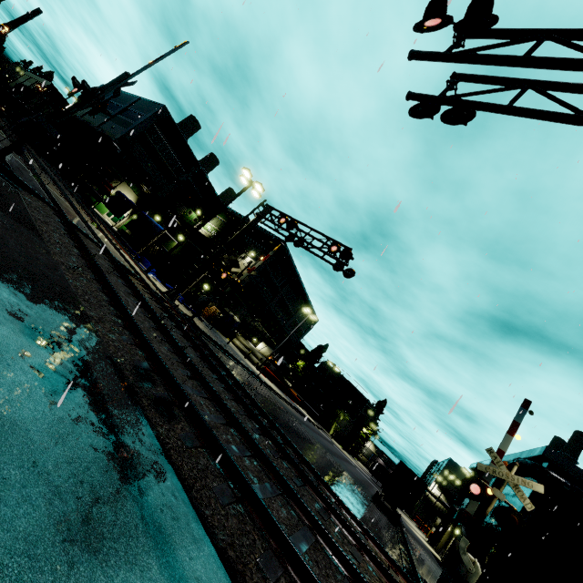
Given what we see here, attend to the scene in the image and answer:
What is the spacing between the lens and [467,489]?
34.0 ft

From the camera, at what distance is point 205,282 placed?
3509 centimetres

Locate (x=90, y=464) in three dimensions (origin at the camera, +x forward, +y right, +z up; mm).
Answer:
(2609, -1798, -1545)

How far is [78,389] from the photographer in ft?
11.1

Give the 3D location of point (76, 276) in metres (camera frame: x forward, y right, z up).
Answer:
(6.71, -4.96, 0.35)

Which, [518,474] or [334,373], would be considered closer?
[518,474]

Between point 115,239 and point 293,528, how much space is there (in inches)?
827

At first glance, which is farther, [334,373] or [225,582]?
[334,373]

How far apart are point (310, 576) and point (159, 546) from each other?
6.76 feet

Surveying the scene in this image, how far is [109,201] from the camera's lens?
26734 mm

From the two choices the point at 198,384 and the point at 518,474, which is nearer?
the point at 198,384

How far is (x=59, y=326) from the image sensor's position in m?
4.23

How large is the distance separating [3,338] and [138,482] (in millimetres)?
2044

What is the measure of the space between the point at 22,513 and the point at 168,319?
11.1 m

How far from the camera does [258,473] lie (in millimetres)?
5742

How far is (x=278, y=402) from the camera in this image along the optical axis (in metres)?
25.9

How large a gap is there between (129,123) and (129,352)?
1690 inches

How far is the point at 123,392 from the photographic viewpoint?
4.19 meters

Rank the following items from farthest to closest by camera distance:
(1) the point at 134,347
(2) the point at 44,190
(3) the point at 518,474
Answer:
(3) the point at 518,474
(2) the point at 44,190
(1) the point at 134,347

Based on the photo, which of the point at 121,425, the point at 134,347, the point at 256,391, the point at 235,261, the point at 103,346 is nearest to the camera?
the point at 121,425

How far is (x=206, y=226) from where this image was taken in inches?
1885

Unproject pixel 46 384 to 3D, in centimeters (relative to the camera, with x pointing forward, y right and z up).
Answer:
(299, -251, -96)

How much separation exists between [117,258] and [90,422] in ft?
41.2
